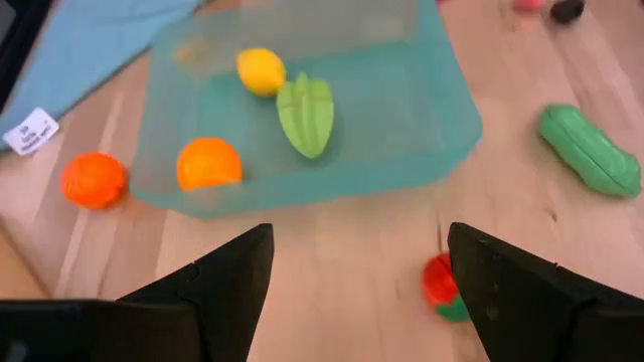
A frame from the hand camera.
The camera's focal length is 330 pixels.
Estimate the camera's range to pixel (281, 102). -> 0.290 m.
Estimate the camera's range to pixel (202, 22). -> 0.309 m.
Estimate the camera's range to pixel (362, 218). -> 0.273 m.
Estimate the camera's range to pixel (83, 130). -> 0.351 m.
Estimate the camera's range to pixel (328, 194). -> 0.266 m.
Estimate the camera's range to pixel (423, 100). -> 0.312 m.
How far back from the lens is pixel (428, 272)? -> 0.223 m.
